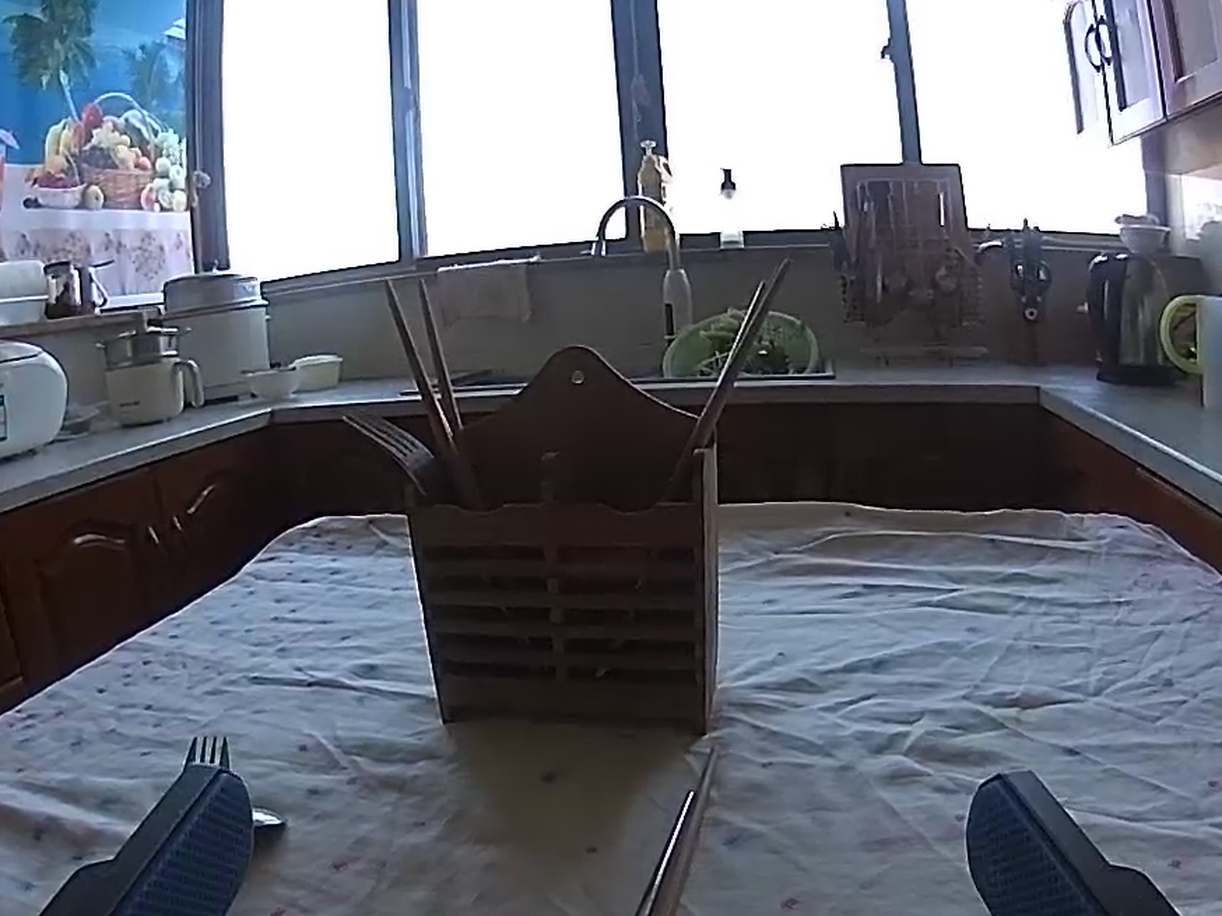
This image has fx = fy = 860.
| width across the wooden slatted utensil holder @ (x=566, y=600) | 150 millimeters. |
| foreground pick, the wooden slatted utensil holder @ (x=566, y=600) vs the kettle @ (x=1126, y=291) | The wooden slatted utensil holder. |
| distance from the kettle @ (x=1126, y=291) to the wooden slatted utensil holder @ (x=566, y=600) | 1293 millimeters. |
